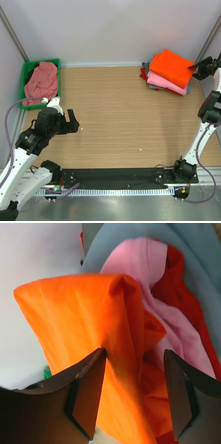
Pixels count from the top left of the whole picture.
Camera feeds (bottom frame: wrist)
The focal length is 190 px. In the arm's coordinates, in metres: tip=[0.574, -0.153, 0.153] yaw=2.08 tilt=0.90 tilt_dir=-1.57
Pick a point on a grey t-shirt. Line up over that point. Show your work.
Grey t-shirt: pixel (211, 272)
Where the gripper would land: (134, 349)
Error right in the picture ≈ -0.001 m
Error up in the picture ≈ 0.045 m
Picture right, in the arm's axes = (cos(yaw), sin(yaw)) = (cos(2.08), sin(2.08)) = (-0.487, 0.873)
Picture up, in the arm's axes = (-sin(yaw), cos(yaw)) = (-0.873, -0.487)
Move = error right × picture right + error up × picture up = -0.001 × (-0.487, 0.873) + 0.045 × (-0.873, -0.487) = (-0.039, -0.023) m
Target = tip + move = (0.574, -0.153) + (-0.039, -0.023) = (0.535, -0.176) m
Distance to move = √((-0.039)² + (-0.023)²) = 0.045 m
Lined up to begin with (within 0.02 m)? 0.045 ≥ 0.02, so no
